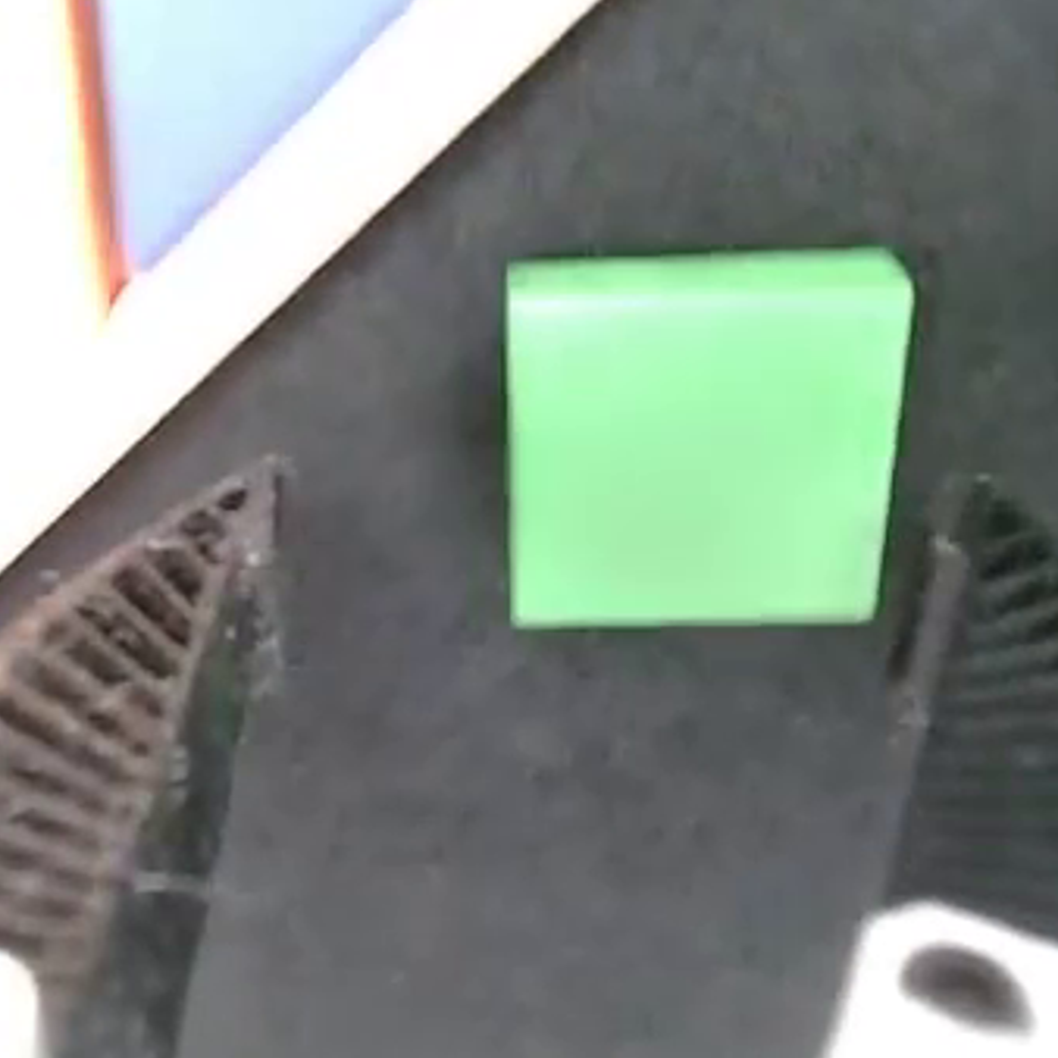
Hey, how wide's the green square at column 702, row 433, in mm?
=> I'd estimate 34 mm.
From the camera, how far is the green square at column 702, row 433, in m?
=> Looks like 0.125 m.
